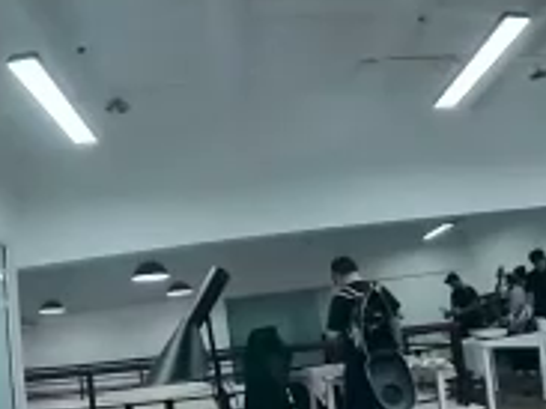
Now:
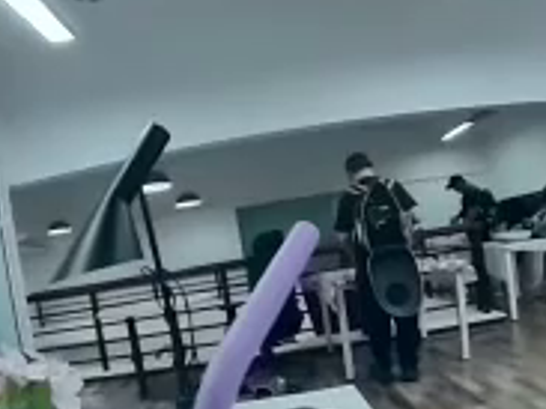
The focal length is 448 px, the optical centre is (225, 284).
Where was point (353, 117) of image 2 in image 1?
[342, 224]
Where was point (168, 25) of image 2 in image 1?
[178, 131]
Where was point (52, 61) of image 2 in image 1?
[73, 159]
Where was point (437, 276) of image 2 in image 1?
[418, 372]
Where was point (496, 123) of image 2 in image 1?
[474, 226]
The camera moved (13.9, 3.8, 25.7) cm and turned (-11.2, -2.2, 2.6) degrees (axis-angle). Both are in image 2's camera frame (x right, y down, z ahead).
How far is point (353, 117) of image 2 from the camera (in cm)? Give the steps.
Same point in image 1: (342, 224)
Lens distortion: too large to triangulate
Depth ≈ 410.1 cm
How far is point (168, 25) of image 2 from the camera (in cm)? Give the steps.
Same point in image 1: (178, 131)
Lens distortion: too large to triangulate
Depth ≈ 411.4 cm
